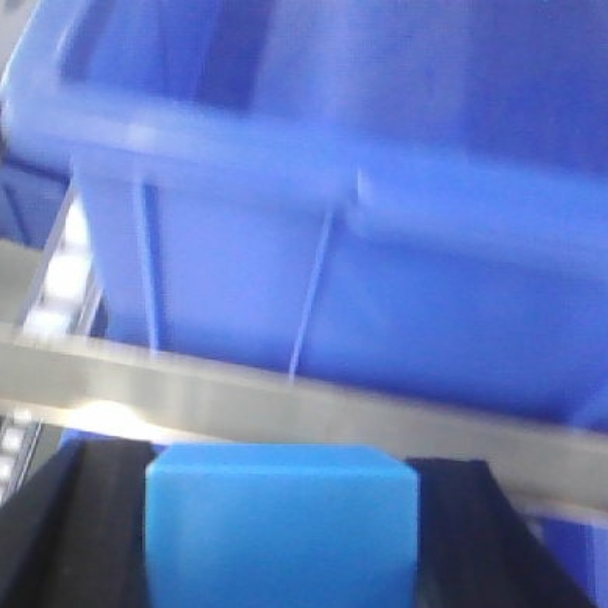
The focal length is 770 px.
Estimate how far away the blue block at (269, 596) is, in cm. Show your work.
True span ~ 3.2 cm
Edges: (149, 595), (411, 598)
Span in the image = sqrt((411 - 149)**2 + (598 - 595)**2) = 262 px
Depth = focal length * true span / span in the image = 770 * 3.2 / 262 = 9.4 cm
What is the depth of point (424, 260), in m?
0.259
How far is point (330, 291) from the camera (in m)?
0.300
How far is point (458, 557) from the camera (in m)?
0.091
